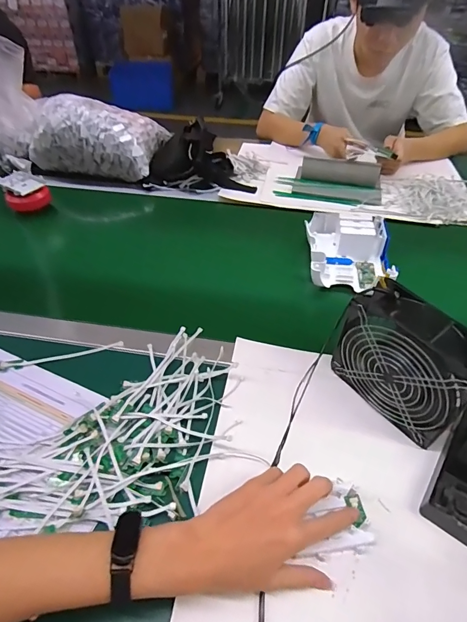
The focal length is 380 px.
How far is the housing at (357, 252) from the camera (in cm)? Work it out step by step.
Edges: (309, 270), (397, 270)
True span ≈ 15.7 cm
Span in the image = 397 − 309 = 88 px
Depth = focal length × true span / span in the image = 380 × 15.7 / 88 = 67.8 cm
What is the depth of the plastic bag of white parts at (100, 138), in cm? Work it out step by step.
Edges: (38, 107), (171, 135)
True span ≈ 33.0 cm
Span in the image = √((171 − 38)² + (135 − 107)²) = 136 px
Depth = focal length × true span / span in the image = 380 × 33.0 / 136 = 92.2 cm
